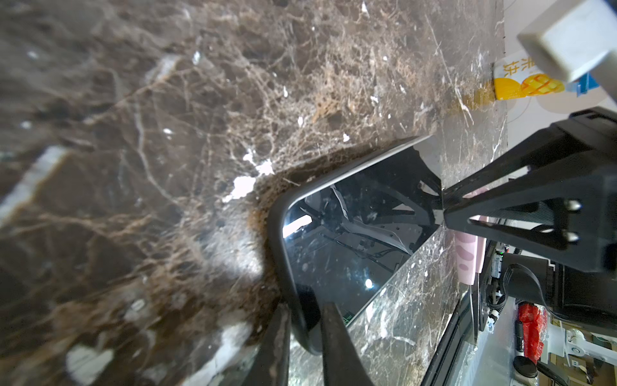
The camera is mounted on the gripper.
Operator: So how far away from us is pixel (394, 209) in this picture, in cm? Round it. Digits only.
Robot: 14
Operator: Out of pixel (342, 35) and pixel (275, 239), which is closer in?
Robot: pixel (275, 239)
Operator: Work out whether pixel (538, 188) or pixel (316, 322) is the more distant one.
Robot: pixel (538, 188)
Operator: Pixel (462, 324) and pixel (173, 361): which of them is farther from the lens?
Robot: pixel (462, 324)
